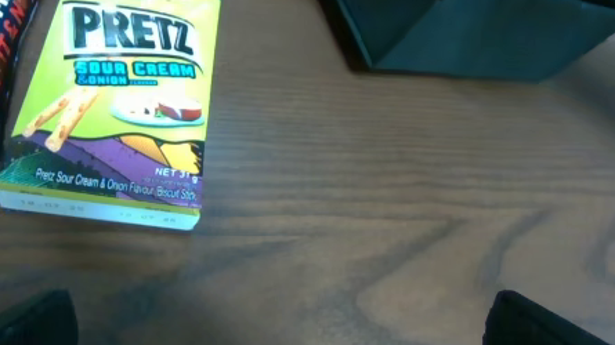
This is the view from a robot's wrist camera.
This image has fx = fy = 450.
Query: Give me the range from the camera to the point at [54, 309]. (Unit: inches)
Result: 3.4 inches
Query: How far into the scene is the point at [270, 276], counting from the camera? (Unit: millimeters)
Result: 209 millimeters
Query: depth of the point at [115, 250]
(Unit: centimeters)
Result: 18.6 centimeters
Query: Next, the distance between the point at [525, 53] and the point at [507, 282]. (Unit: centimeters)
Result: 15.9 centimeters
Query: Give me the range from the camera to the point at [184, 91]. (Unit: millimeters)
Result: 201 millimeters
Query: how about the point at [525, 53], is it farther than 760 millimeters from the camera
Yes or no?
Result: No
